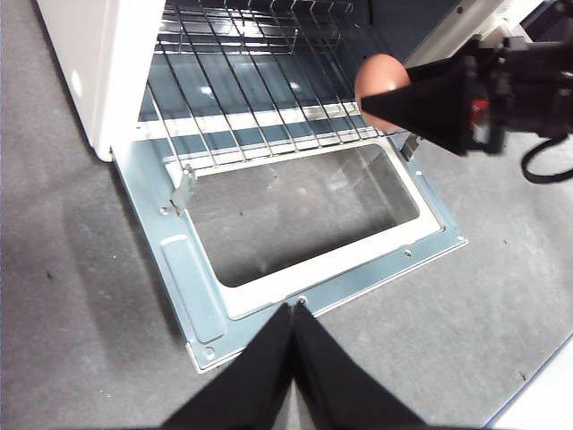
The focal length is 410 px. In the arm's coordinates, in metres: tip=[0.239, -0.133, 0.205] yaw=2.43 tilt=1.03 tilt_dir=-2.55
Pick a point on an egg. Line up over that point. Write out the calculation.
Egg: at (382, 73)
Where the gripper would land: (179, 416)
Offset right in the image ≈ 0.099 m
Offset up in the image ≈ 0.234 m
Image right, in the arm's axes = (cos(yaw), sin(yaw)) = (cos(2.43), sin(2.43)) = (-0.757, 0.653)
Image up, in the arm's axes = (-sin(yaw), cos(yaw)) = (-0.653, -0.757)
Move = offset right × image right + offset up × image up = 0.099 × (-0.757, 0.653) + 0.234 × (-0.653, -0.757) = (-0.228, -0.112) m
Target = tip + move = (0.239, -0.133) + (-0.228, -0.112) = (0.011, -0.245) m
Distance to move = √((-0.228)² + (-0.112)²) = 0.254 m
Lined up before the move (within 0.02 m)? 0.254 ≥ 0.02, so no
